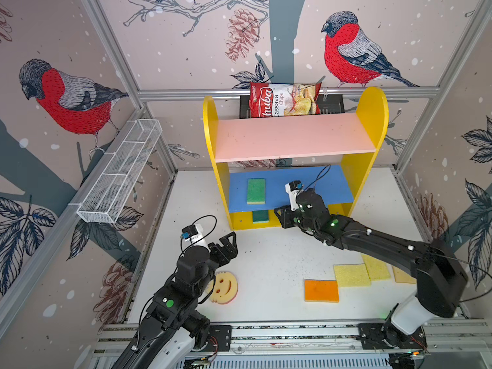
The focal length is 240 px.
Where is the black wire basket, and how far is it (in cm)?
(329, 103), 95.0 cm
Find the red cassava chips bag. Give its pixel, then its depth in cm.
(267, 100), 88.3 cm
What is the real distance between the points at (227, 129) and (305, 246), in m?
0.55
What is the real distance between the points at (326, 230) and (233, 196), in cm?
45.3
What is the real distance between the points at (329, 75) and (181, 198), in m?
0.84
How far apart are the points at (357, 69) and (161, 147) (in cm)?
92.5
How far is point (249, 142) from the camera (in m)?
0.74
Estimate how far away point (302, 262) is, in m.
0.91
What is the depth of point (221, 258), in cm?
65.5
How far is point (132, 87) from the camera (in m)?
0.90
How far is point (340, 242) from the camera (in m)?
0.60
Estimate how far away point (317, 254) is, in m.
0.93
